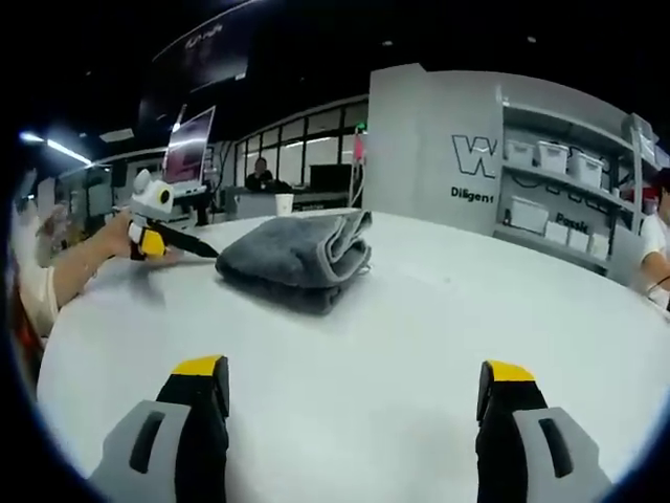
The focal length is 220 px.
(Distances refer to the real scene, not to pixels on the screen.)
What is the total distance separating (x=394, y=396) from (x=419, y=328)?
0.094m

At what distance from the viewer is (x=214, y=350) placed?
0.530ft

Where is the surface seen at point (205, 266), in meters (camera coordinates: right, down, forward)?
(-0.246, 0.009, 0.331)

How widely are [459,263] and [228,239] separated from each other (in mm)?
531

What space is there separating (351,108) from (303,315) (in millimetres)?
3987

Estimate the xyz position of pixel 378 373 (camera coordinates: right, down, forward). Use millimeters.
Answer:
(25, 88, 158)

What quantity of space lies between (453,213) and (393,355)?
243.4 centimetres

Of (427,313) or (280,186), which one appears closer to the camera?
(427,313)

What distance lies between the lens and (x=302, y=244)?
0.757 feet

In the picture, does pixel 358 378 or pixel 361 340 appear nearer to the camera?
pixel 358 378

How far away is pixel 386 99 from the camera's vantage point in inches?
86.43

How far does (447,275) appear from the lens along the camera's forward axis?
35.1cm

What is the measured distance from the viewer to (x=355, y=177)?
257.0 cm

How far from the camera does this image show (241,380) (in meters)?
0.137

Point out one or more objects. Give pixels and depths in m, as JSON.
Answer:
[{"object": "grey wall", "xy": [440, 157], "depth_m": 2.145}]

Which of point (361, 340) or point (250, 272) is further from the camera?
point (250, 272)

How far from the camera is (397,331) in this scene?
8.26 inches

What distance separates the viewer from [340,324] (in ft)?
0.718
